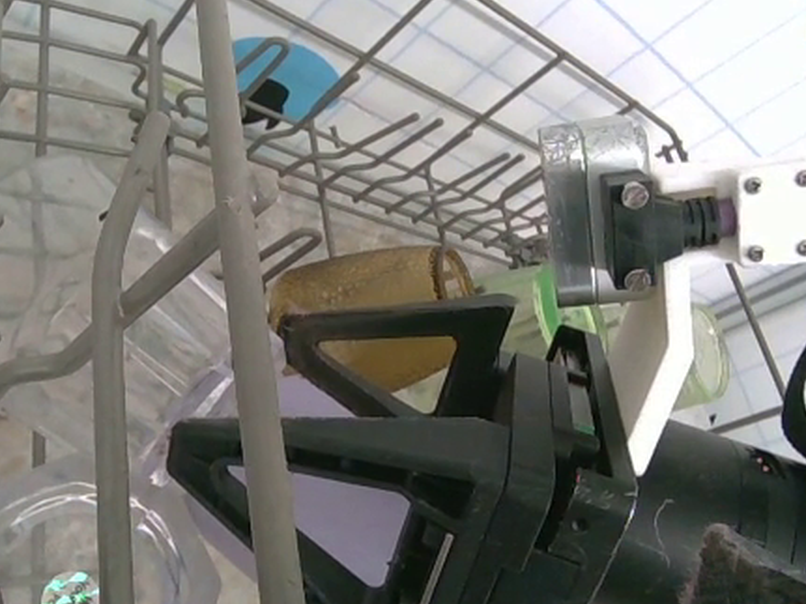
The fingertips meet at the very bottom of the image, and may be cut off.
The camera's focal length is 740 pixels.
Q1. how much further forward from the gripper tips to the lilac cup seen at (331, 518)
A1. 8.4 centimeters

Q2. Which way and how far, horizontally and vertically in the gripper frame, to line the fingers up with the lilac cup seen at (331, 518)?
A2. 0.3 centimeters left and 6.6 centimeters down

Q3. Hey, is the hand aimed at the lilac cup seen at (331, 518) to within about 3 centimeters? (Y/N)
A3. N

